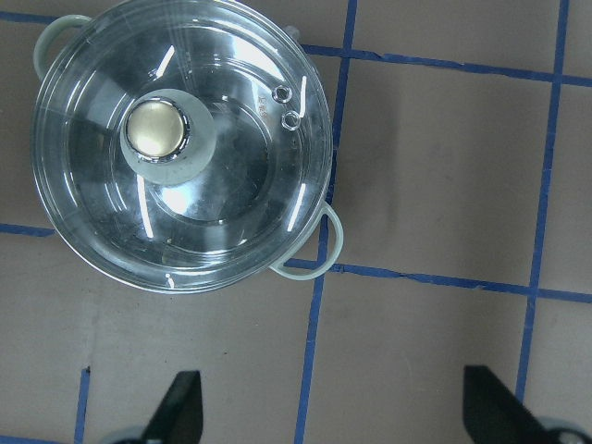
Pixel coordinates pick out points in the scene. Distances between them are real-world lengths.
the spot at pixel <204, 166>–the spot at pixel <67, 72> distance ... 146 mm
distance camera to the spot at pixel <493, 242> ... 471 mm
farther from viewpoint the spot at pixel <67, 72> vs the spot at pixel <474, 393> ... the spot at pixel <67, 72>
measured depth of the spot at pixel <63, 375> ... 477 mm
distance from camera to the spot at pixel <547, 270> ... 471 mm
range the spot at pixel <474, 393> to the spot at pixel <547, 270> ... 399 mm
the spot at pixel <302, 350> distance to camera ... 474 mm
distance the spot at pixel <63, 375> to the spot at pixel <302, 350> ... 267 mm
